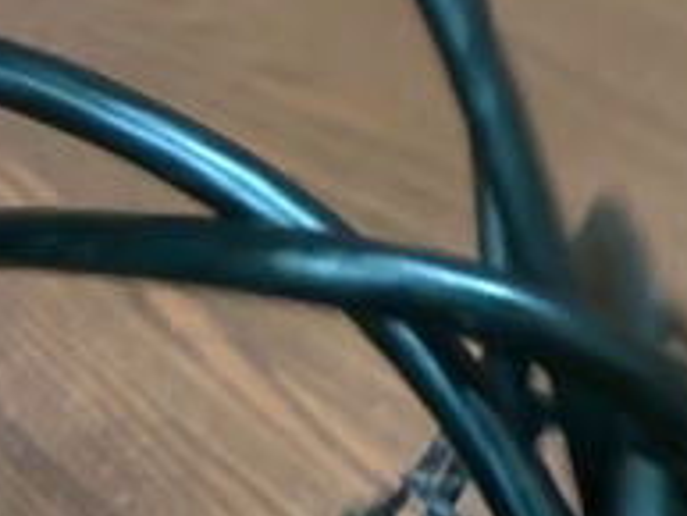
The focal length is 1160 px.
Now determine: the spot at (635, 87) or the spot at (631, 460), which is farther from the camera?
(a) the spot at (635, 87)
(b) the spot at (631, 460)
(a)
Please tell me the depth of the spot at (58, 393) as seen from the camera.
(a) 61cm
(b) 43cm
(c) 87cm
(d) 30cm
(b)
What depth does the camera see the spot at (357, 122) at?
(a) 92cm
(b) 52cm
(b)
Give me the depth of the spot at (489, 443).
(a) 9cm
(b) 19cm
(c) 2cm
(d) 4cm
(a)
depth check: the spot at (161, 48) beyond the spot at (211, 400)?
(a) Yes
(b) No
(a)
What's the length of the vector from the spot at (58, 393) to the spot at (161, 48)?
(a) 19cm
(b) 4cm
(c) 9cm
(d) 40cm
(a)
